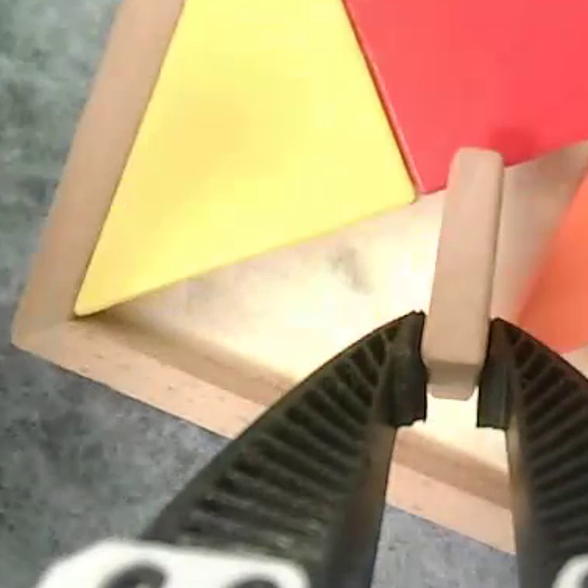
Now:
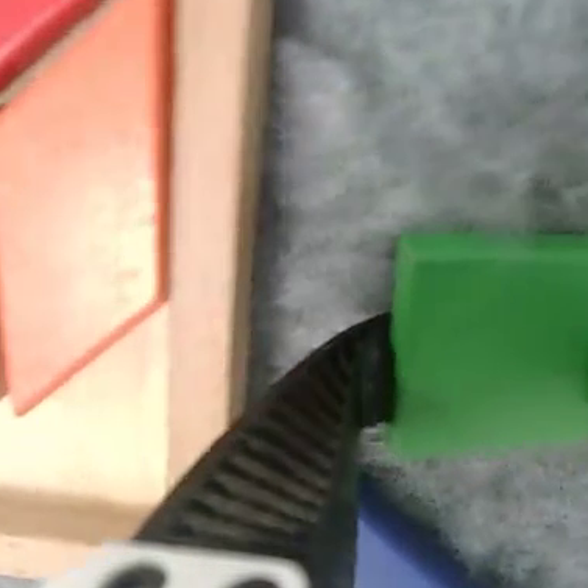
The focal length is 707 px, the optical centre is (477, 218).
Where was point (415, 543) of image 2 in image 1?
out of view
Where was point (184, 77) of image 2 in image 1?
out of view
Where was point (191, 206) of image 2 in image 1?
out of view
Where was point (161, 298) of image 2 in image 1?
out of view
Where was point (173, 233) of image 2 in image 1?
out of view
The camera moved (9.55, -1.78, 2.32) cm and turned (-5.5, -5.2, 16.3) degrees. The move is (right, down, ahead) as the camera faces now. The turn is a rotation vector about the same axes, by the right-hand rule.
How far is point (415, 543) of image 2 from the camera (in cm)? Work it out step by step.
Same point in image 1: out of view, so can't triangulate
Estimated depth ≈ 12.8 cm
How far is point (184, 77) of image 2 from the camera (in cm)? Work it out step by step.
Same point in image 1: out of view, so can't triangulate
Estimated depth ≈ 9.5 cm
